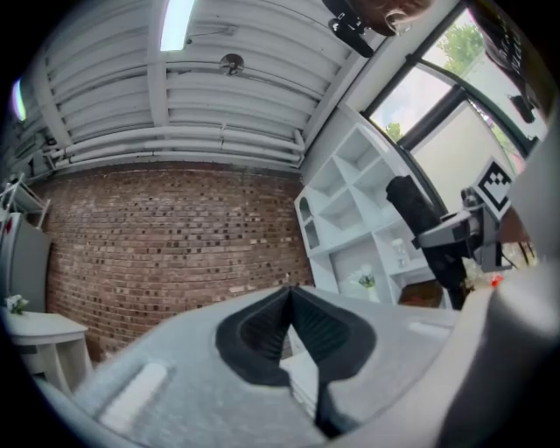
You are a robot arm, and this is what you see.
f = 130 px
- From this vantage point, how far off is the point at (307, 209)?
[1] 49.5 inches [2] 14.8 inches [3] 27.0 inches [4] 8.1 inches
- 1
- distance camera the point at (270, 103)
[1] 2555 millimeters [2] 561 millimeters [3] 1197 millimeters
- 3
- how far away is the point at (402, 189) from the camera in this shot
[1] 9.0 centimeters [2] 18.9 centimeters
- 2
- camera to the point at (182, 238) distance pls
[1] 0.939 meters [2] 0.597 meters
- 1
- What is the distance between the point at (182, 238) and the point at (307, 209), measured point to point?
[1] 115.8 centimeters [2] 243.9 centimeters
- 1
